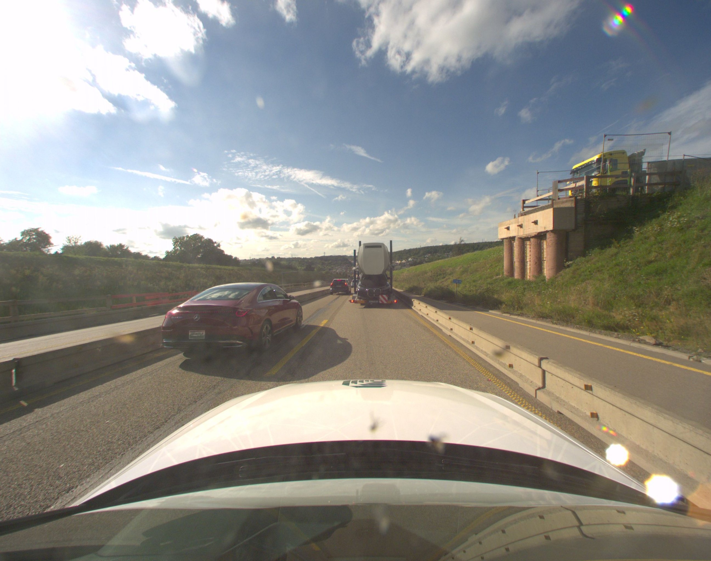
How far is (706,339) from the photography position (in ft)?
19.5

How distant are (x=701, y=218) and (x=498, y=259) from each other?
14224 millimetres

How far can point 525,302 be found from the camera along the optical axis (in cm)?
1202

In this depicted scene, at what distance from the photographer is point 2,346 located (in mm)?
7432

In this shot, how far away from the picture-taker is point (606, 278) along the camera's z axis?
11.6 metres

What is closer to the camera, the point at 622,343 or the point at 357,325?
the point at 622,343

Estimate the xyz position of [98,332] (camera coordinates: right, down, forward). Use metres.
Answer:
(-9.00, 1.80, 9.13)

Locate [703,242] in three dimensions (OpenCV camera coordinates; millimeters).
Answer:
(12478, -1330, 9682)

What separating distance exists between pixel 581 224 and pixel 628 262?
398cm

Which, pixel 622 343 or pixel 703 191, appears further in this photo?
pixel 703 191

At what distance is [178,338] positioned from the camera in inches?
169

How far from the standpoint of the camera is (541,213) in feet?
51.7

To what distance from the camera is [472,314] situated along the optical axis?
35.7ft

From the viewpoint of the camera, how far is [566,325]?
791 centimetres

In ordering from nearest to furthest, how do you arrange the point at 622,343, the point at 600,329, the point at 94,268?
the point at 622,343, the point at 600,329, the point at 94,268

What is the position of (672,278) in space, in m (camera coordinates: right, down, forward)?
(10.77, 0.00, 9.19)

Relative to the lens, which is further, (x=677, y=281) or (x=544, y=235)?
(x=544, y=235)

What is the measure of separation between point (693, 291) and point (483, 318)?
18.4 ft

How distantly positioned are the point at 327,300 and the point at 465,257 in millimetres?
37225

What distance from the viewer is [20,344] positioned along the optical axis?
757 centimetres

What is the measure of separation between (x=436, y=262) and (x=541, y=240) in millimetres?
55624

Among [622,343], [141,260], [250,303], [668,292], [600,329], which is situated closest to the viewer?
[250,303]

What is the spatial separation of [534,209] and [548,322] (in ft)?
40.6
